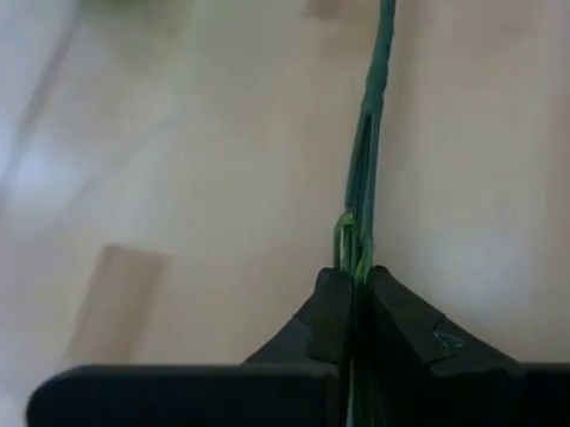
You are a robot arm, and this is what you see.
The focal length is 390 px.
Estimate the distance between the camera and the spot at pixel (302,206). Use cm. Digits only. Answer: 12.2
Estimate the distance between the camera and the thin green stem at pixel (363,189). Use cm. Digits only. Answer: 11.7
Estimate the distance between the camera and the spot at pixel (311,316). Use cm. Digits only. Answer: 7.6
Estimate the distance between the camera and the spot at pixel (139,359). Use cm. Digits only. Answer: 12.1
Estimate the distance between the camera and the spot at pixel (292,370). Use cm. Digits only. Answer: 3.6
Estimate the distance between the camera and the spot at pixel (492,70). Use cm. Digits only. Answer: 12.0
